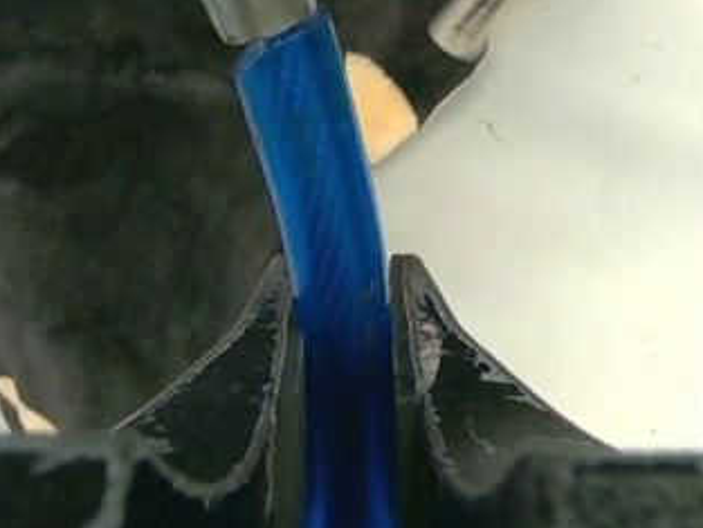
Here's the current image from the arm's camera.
Prompt: Which one's nearer, point (510, 138) or point (149, 338)?
Response: Point (149, 338).

Prompt: how far away is point (147, 371) from the camera in this shot
Say it as you would aloud.
Response: Thirty-four centimetres.

Prompt: What's the distance between point (147, 371) and point (398, 162)? Say it as you would aloud.
Response: Nineteen centimetres.

Prompt: How much distance separates the camera from point (398, 162)? Say it as you would aloud.
Response: Forty-six centimetres.

